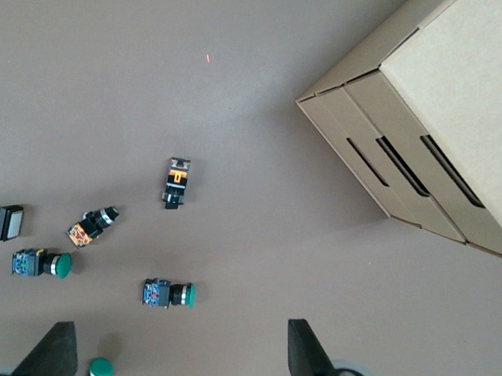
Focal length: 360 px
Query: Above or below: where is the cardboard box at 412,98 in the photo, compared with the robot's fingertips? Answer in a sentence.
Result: In the photo, the cardboard box at 412,98 is above the robot's fingertips.
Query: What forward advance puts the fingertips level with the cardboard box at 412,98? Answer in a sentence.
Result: Depth-wise, along the approach, the cardboard box at 412,98 lies in front of the fingers by 151 mm.
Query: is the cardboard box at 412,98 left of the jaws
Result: No.
